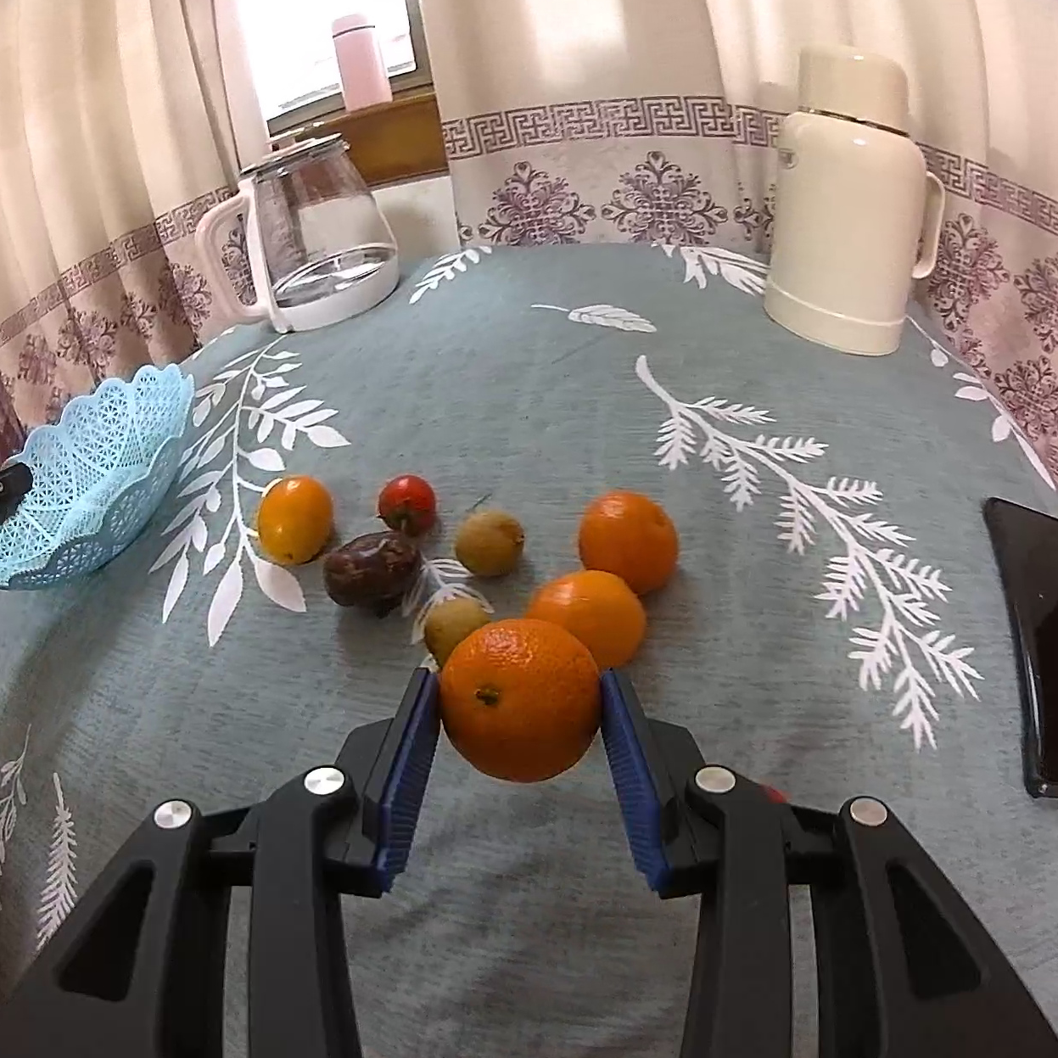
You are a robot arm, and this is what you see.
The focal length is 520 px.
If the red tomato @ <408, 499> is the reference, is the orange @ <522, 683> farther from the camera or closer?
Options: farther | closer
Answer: closer
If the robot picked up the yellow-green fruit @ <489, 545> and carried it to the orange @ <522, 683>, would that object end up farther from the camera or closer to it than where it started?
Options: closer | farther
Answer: closer
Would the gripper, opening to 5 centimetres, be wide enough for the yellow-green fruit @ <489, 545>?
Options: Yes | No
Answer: Yes
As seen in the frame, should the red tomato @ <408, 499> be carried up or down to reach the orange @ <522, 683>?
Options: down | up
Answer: down
